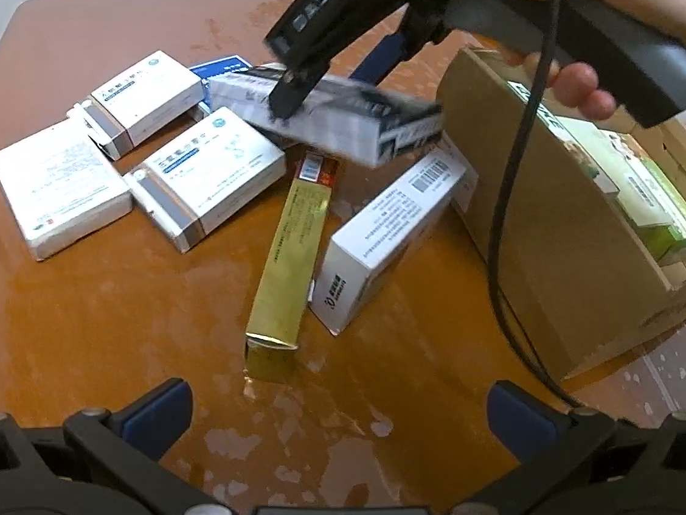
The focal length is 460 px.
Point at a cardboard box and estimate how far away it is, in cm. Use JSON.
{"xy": [270, 336], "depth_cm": 19.5}
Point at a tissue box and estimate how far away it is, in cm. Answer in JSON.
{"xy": [64, 190], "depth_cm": 23.5}
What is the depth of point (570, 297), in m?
0.238
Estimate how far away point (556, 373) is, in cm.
25.6
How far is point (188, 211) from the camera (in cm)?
24.8
